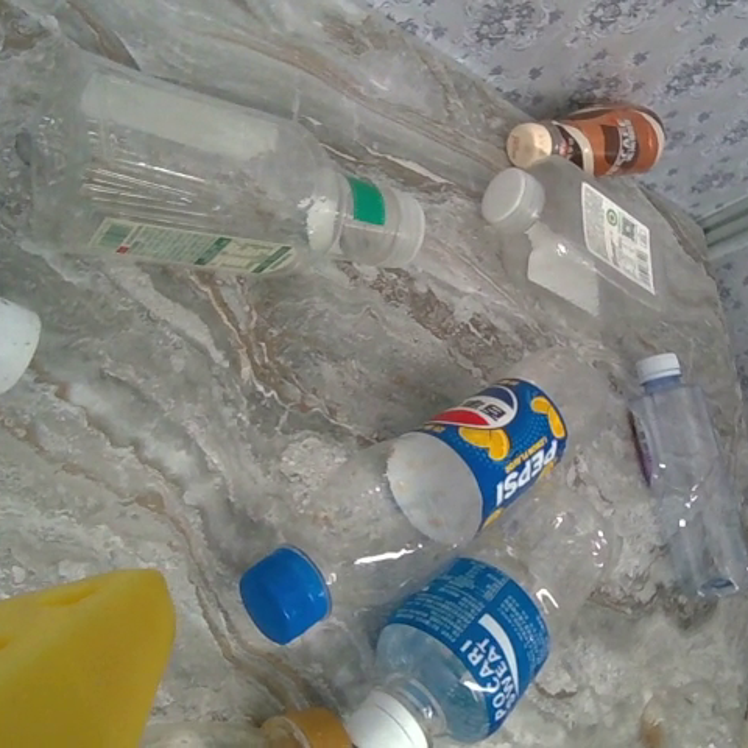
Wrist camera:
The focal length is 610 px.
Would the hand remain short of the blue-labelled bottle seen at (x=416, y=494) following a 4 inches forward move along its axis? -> yes
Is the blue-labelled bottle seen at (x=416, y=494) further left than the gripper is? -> yes
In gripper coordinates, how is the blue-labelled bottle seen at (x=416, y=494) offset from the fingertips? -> 0.8 inches to the left; 3.0 inches down; 5.2 inches forward
